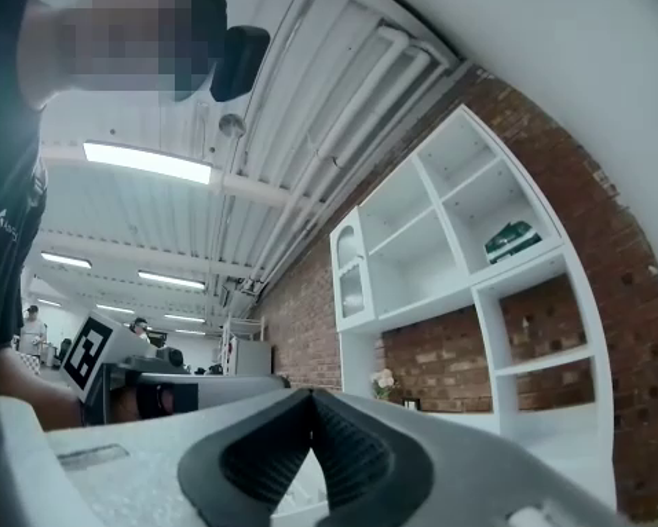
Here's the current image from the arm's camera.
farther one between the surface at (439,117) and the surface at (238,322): surface at (238,322)
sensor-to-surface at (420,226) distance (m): 0.84
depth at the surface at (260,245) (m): 3.17
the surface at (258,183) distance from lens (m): 2.09
